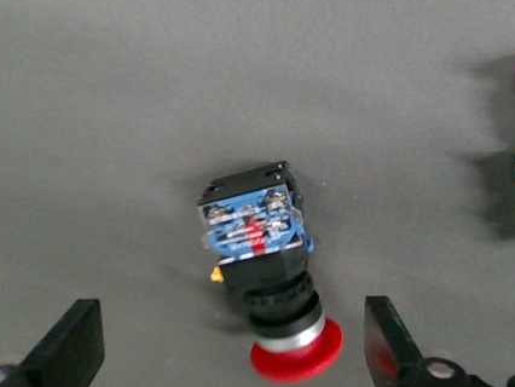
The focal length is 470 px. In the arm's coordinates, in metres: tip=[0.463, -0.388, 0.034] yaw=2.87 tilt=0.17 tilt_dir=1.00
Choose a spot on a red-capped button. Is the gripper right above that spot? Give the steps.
Red-capped button: pixel (264, 263)
Where the gripper would land: (239, 309)
Error right in the picture ~ 0.011 m
Error up in the picture ~ 0.022 m
Picture right, in the arm's axes = (cos(yaw), sin(yaw)) = (cos(2.87), sin(2.87)) = (-0.963, 0.268)
Picture up, in the arm's axes = (-sin(yaw), cos(yaw)) = (-0.268, -0.963)
Move = error right * picture right + error up * picture up = 0.011 * (-0.963, 0.268) + 0.022 * (-0.268, -0.963) = (-0.016, -0.018) m
New position = tip + move = (0.463, -0.388) + (-0.016, -0.018) = (0.447, -0.406) m
Length of the move = sqrt((-0.016)**2 + (-0.018)**2) = 0.024 m
Lined up (within 0.02 m)? 0.024 >= 0.02, so no
